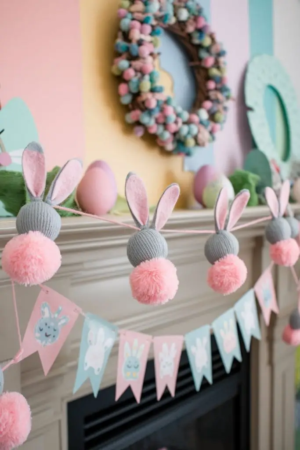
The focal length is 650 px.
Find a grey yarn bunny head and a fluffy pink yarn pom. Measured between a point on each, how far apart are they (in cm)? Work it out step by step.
Grey yarn bunny head: pixel (36, 189), depth ~ 73.9 cm
Fluffy pink yarn pom: pixel (154, 281), depth ~ 74.7 cm
Gap in the image plane ~ 17.1 cm
Depth gap = 74.7 - 73.9 = 0.8 cm
Total distance = sqrt(gap in the image plane**2 + depth gap**2) = sqrt(17.1**2 + 0.8**2) = 17.1 cm
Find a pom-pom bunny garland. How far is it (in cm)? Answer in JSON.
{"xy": [150, 244], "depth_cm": 76.8}
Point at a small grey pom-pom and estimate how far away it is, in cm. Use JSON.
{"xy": [38, 219], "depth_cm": 72.2}
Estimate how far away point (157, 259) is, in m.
0.765
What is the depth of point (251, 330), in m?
1.238
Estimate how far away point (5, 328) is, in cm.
91.2
